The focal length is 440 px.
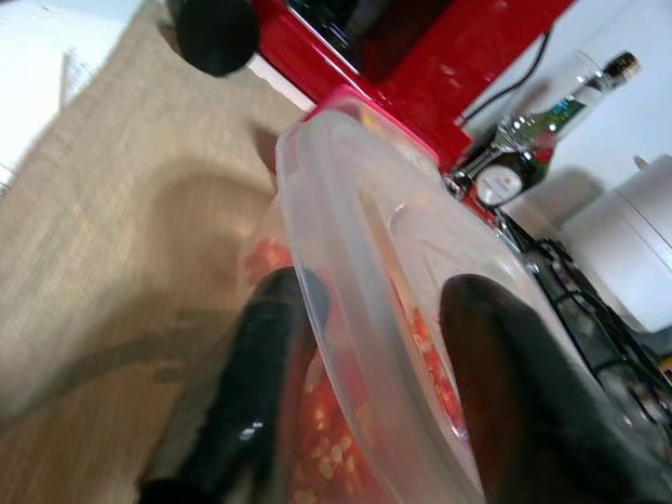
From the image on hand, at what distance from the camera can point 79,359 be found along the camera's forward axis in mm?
109

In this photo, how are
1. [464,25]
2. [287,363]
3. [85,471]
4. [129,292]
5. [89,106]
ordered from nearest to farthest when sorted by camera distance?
[287,363]
[85,471]
[129,292]
[89,106]
[464,25]

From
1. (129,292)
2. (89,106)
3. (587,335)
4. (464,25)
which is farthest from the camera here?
(587,335)

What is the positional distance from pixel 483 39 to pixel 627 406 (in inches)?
16.00

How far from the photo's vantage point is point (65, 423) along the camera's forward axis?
99mm

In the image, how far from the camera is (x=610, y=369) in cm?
50.8

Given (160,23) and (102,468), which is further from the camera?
(160,23)

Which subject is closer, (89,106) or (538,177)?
(89,106)

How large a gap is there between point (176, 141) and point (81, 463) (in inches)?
5.46

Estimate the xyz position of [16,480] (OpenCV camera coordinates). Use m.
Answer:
(-0.063, 0.045, 0.087)

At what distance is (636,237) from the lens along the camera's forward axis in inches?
21.22

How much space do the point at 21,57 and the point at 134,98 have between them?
42 millimetres

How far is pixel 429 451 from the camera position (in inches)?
3.39

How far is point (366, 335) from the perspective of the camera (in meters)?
0.091

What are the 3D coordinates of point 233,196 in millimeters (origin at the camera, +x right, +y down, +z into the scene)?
(-46, -25, 199)

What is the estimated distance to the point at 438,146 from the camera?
1.416 feet

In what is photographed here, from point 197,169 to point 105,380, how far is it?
108 mm

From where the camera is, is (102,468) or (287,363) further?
(102,468)

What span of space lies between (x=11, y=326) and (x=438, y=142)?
1.287ft

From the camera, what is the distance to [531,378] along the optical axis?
0.064 metres

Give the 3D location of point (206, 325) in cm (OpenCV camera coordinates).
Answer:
(-4.1, 2.3, 14.2)

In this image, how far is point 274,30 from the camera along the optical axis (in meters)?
0.367

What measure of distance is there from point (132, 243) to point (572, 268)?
0.596 metres
